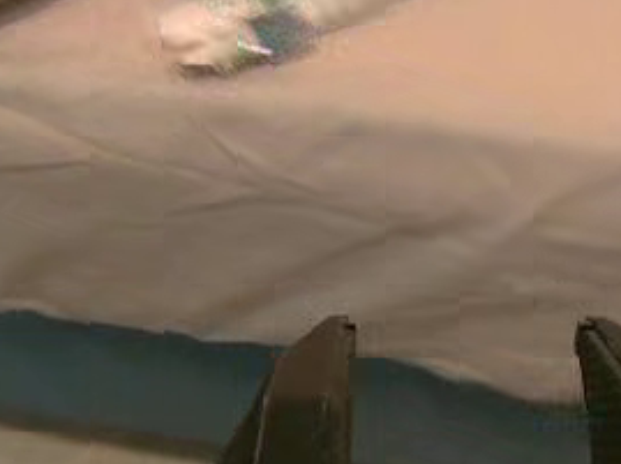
The point at (x=245, y=174) has a depth from the camera of 436 mm.
Out of the point at (x=280, y=317) and the point at (x=509, y=241), closest to the camera is the point at (x=509, y=241).
Measured from the camera, the point at (x=375, y=310) is 460 mm away.
Seen from the camera, the point at (x=425, y=324) lies at a depth of 456 mm.
